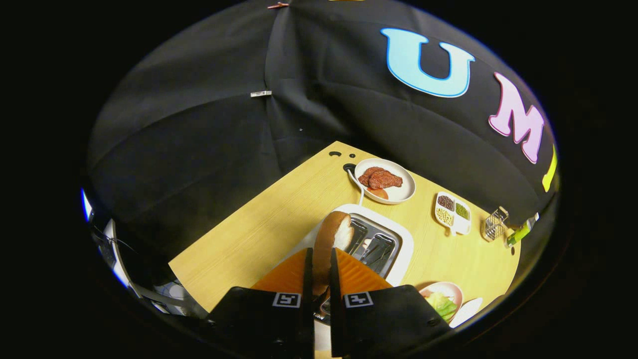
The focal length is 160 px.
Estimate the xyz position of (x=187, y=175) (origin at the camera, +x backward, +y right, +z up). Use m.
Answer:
(-0.493, -0.555, 0.049)

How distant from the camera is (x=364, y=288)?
0.257 feet

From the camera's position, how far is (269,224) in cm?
35.3

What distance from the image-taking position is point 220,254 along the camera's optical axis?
275 mm

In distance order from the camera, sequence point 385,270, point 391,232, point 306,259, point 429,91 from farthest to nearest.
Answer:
point 429,91 → point 391,232 → point 385,270 → point 306,259

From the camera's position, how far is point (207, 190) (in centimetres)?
60.0

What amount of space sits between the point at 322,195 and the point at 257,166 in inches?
19.59

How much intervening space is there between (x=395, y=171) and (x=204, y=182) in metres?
0.766

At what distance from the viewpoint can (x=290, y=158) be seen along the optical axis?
87.1cm

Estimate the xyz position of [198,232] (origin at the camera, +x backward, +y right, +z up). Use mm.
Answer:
(-610, -625, -266)

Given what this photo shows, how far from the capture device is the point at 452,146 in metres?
0.437

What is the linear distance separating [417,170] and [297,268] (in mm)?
644

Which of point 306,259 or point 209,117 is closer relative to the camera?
point 306,259

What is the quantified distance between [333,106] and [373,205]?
499mm

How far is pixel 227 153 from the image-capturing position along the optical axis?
0.611 meters

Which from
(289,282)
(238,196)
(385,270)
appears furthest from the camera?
(238,196)

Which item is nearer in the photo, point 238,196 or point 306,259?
point 306,259

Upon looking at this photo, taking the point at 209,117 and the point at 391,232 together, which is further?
the point at 209,117

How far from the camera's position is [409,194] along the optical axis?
445 millimetres

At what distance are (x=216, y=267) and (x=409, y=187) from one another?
23.05 inches

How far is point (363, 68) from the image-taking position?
1.430ft

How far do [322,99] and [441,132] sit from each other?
1.677 feet

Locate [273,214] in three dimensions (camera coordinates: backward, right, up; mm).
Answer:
(-375, -121, -78)
